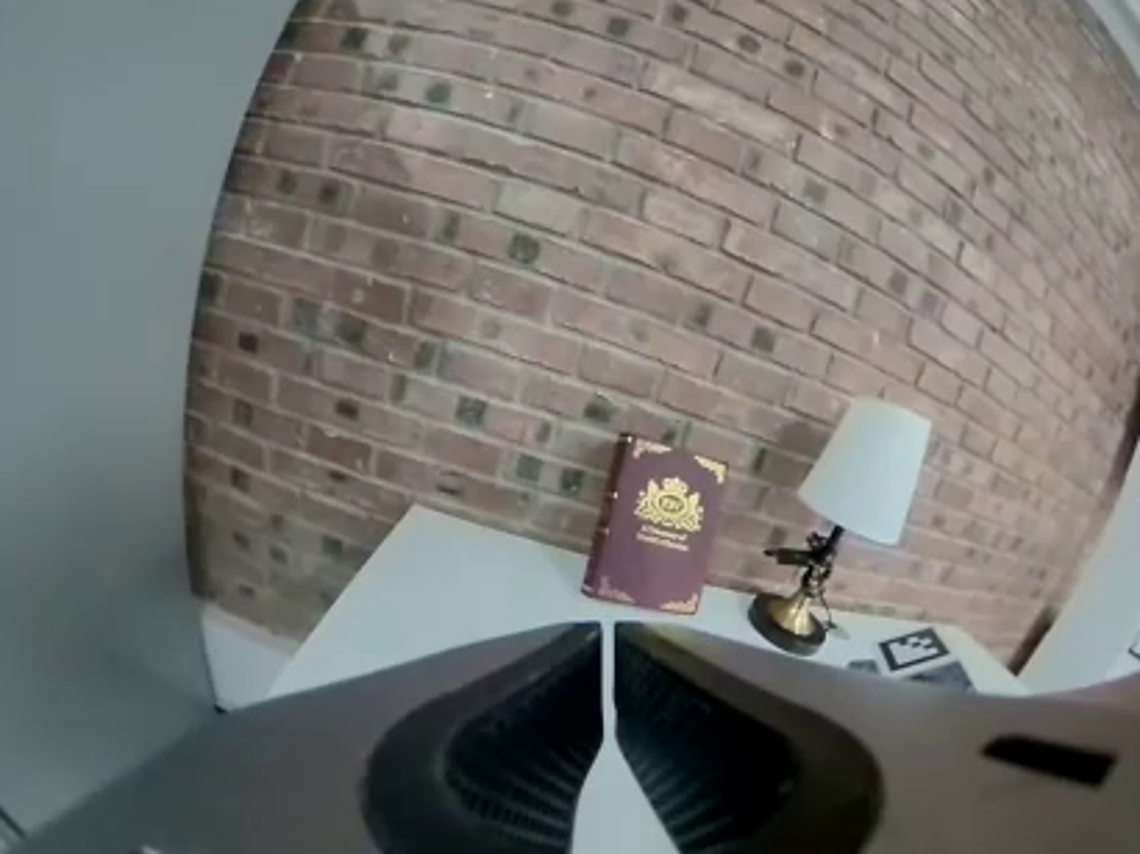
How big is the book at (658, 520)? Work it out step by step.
Actual span: about 21.3 cm
Endpoints: (638, 604), (675, 450)
Apparent span = sqrt((675 - 638)^2 + (604 - 450)^2) = 158 px
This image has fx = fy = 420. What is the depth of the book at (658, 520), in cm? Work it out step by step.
Depth = focal length * actual span / apparent span = 420 * 21.3 / 158 = 56.6 cm
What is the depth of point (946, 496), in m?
0.693
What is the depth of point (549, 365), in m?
0.573
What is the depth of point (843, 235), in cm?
56.0
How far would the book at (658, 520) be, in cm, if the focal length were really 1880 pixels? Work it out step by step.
Depth = focal length * actual span / apparent span = 1880 * 21.3 / 158 = 253.4 cm
